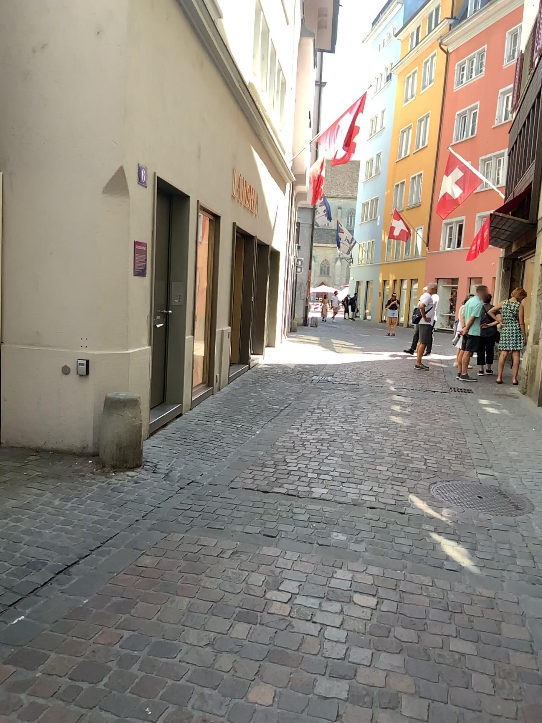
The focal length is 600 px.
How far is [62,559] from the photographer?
301 cm

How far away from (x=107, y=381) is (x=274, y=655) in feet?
9.60

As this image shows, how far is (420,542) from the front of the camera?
350 centimetres

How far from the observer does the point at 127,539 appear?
10.8 feet

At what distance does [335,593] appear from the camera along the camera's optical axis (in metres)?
2.82

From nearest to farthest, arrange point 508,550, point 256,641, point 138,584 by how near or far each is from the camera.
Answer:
point 256,641 < point 138,584 < point 508,550

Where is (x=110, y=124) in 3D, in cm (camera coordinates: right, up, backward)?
(-121, 176, -451)

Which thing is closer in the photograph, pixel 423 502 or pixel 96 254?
pixel 423 502

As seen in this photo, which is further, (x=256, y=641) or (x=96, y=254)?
(x=96, y=254)

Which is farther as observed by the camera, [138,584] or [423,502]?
[423,502]

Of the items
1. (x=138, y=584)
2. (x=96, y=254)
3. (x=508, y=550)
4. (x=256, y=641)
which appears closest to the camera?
(x=256, y=641)

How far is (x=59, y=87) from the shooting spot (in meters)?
4.54

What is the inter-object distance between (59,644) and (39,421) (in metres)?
2.73

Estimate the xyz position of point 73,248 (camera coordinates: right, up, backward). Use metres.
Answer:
(-1.54, 0.86, -4.66)

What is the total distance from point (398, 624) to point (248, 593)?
68 centimetres

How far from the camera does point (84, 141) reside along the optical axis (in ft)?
14.9

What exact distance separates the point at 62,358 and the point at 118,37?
8.11 ft

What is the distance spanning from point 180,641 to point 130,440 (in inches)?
91.3

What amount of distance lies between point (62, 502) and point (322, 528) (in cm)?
161

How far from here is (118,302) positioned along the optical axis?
474cm

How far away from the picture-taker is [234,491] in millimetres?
4211

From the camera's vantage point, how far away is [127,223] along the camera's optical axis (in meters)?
4.70

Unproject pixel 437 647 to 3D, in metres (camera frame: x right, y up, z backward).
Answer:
(0.67, -1.17, -2.45)
